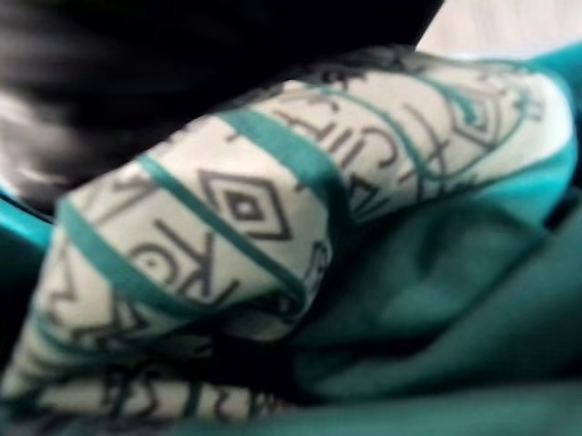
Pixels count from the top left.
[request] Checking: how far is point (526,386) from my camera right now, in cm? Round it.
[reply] 7
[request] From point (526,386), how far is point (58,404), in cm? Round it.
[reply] 12
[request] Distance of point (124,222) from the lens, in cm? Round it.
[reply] 6
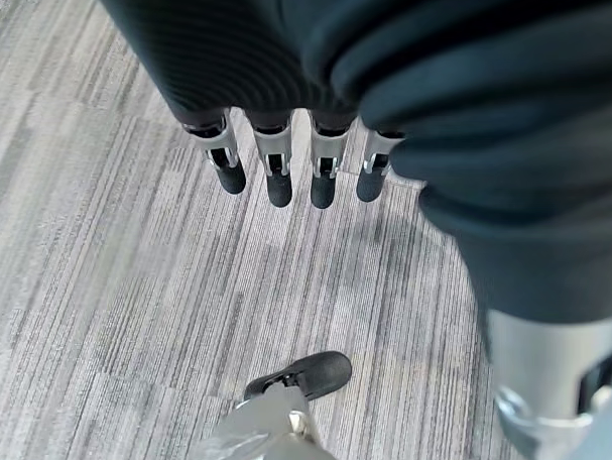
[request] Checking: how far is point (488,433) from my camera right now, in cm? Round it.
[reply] 52
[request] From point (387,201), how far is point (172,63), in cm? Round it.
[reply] 57
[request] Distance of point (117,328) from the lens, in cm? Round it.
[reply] 50
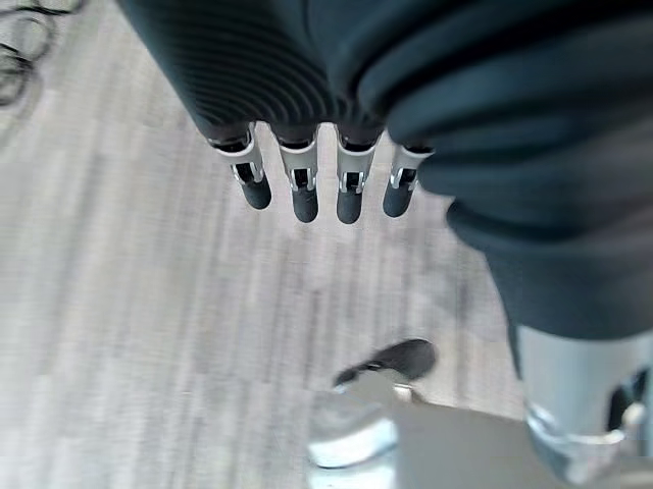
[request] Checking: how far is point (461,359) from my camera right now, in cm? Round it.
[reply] 54
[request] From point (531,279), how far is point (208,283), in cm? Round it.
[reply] 56
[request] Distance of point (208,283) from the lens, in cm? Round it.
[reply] 56
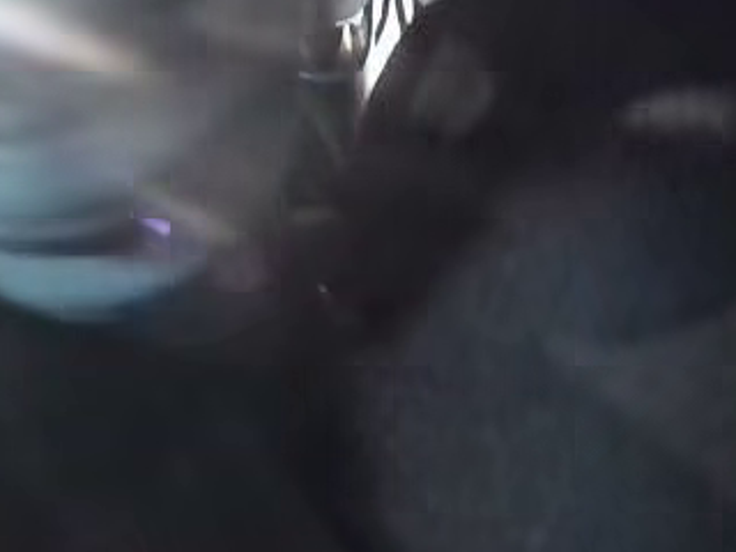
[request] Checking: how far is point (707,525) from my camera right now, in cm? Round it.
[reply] 6
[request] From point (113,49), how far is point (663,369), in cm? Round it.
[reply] 6
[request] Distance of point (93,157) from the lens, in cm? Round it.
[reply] 8
